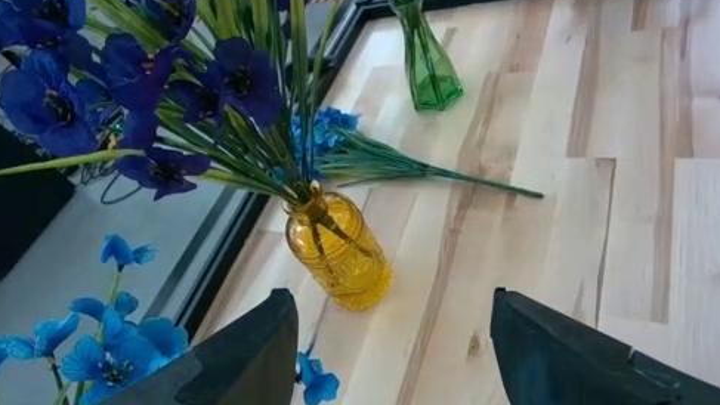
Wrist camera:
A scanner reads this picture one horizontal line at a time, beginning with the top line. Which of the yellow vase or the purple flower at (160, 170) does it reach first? The purple flower.
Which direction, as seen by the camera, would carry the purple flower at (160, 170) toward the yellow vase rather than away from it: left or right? Right.
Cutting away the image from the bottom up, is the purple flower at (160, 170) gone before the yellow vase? No.
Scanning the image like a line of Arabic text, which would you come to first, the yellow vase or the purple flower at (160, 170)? The yellow vase.
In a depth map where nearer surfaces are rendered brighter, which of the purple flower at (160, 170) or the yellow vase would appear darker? The yellow vase.
